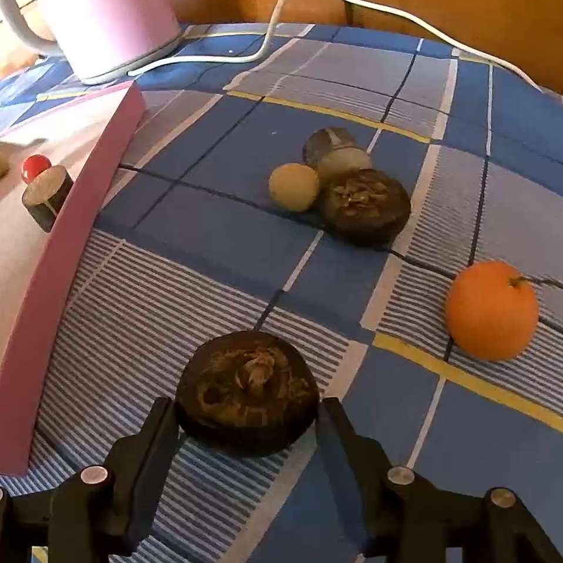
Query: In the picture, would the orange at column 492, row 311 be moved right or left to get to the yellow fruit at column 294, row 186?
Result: Left.
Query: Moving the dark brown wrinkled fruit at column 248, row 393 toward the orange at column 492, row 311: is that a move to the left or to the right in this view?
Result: Right.
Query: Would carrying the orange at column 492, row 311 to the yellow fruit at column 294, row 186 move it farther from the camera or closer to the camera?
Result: Farther.
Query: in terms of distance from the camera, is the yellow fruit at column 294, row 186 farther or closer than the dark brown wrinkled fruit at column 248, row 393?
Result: Farther.
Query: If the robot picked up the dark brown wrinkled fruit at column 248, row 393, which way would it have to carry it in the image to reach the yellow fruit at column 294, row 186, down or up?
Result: Up.
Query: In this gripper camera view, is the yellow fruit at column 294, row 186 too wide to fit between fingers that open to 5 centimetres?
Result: Nope.
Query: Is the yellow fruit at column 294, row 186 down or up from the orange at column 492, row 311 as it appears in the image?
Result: Up.
